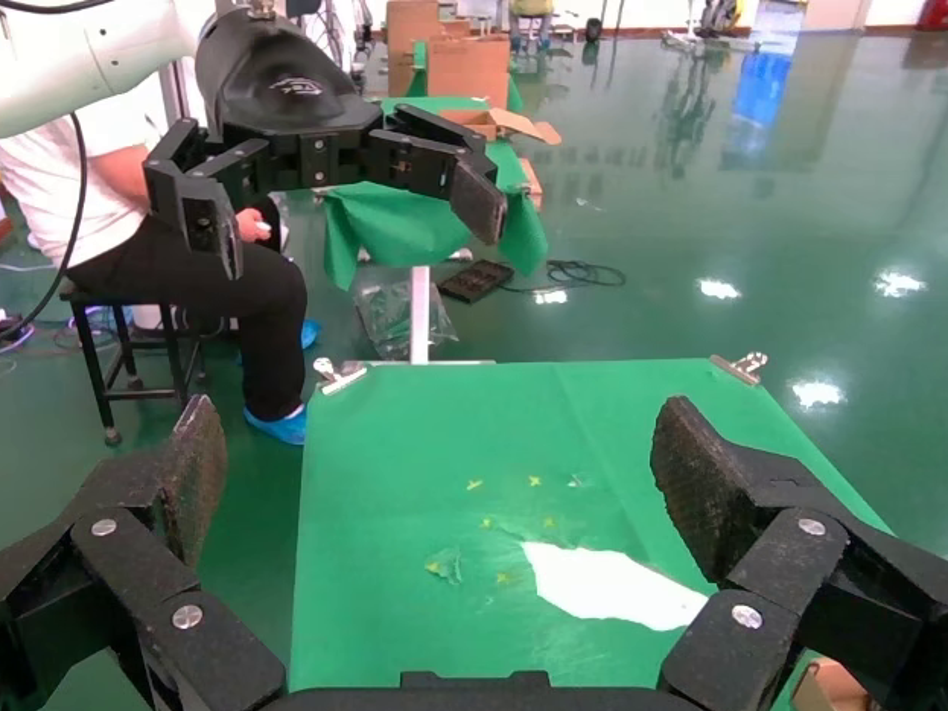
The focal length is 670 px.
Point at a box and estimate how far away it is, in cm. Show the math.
Pixel: (466, 60)
Edge pixels: (429, 68), (508, 70)
Size in pixels = sqrt((508 - 429)^2 + (70 - 68)^2) = 79 px
Actual size: about 30.2 cm
Distance from the camera = focal length * actual size / size in pixels = 670 * 30.2 / 79 = 256.1 cm
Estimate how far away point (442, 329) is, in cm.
233.4
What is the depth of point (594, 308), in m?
2.431
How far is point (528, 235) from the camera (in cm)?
178.4
